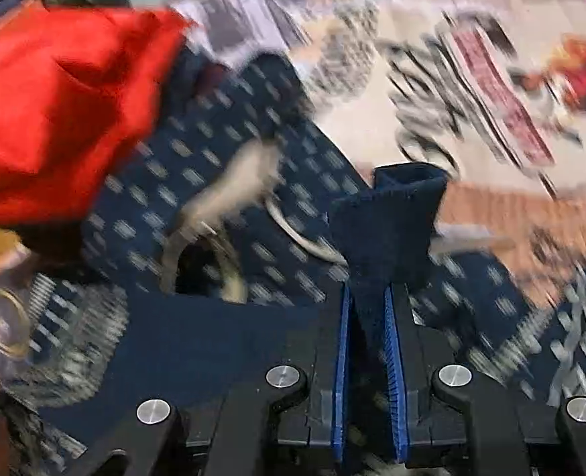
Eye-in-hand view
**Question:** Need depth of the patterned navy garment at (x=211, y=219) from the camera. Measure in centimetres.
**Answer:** The depth is 29.1 cm.

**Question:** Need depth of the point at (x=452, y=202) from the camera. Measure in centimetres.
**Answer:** The depth is 31.6 cm.

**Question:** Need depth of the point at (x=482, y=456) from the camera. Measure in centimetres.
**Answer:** The depth is 5.4 cm.

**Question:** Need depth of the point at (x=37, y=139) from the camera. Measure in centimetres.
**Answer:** The depth is 25.7 cm.

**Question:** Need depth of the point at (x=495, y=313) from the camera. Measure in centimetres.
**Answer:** The depth is 22.9 cm.

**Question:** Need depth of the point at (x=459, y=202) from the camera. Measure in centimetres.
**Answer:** The depth is 31.6 cm.

